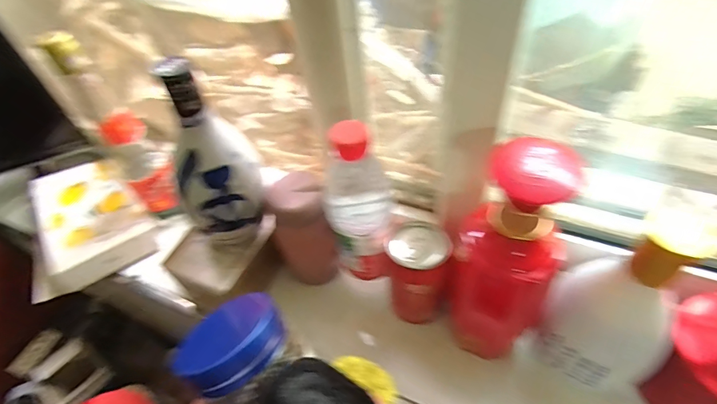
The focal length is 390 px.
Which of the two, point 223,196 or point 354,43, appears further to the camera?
point 223,196

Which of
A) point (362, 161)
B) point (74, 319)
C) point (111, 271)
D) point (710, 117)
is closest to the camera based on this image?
point (362, 161)

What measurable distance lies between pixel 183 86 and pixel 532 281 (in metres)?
0.30

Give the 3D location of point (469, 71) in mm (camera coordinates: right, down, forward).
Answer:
(329, -385, 1151)

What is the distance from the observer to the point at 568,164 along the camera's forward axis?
0.55m

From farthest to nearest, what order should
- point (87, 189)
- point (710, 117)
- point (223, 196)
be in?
1. point (710, 117)
2. point (87, 189)
3. point (223, 196)

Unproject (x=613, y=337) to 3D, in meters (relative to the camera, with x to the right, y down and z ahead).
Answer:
(0.196, 0.105, 0.300)

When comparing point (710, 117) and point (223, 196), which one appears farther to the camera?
point (710, 117)

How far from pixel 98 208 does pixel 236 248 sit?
0.25m

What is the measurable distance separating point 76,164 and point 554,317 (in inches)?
26.92

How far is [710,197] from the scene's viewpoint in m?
0.50

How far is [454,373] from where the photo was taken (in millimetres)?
472

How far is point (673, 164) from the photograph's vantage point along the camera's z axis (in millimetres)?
576

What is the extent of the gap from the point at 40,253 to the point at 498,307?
567mm

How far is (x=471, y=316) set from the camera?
0.34 m

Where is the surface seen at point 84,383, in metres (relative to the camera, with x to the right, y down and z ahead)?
(-0.381, 0.252, 0.541)

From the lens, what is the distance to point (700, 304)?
0.32m

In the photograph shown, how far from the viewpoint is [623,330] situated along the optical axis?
29.5 centimetres

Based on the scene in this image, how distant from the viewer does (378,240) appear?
372 millimetres

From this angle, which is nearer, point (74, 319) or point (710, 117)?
point (74, 319)

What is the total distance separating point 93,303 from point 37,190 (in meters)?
0.24

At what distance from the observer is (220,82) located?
583mm

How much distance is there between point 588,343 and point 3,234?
786 millimetres
